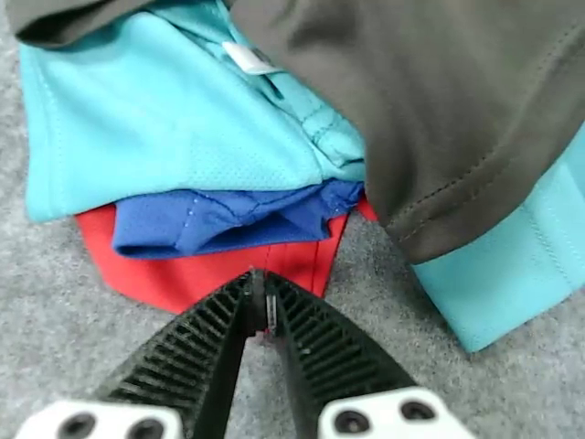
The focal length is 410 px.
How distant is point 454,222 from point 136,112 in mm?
106

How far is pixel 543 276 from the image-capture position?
0.135m

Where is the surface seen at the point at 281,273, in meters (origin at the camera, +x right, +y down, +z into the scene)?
(0.000, 0.022, 0.153)

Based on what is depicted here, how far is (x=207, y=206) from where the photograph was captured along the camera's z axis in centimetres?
13.9

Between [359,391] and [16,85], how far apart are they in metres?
0.180

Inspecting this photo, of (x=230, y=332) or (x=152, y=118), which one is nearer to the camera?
(x=230, y=332)

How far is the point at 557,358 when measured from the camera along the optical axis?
154mm

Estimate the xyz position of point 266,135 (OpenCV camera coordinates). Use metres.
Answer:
(-0.005, -0.025, 0.135)

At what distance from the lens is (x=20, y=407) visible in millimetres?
140

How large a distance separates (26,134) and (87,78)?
0.048 metres

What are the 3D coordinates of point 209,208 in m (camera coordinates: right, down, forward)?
(-0.024, -0.002, 0.139)

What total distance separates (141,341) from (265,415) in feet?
0.166

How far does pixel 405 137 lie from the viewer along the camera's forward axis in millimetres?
120

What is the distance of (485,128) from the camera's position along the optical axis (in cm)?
11.2

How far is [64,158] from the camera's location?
0.144 meters

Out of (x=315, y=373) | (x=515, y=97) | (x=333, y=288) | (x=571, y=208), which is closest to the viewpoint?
(x=315, y=373)

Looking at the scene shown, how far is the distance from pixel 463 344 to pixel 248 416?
7.8 centimetres

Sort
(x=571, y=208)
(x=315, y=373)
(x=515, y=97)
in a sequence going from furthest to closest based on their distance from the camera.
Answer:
(x=571, y=208) > (x=515, y=97) > (x=315, y=373)

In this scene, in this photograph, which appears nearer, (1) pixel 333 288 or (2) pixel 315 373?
(2) pixel 315 373

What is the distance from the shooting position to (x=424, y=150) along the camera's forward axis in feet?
0.395

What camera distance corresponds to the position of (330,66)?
0.391 feet

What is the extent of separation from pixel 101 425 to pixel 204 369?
0.076 ft

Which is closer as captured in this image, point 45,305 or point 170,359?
point 170,359
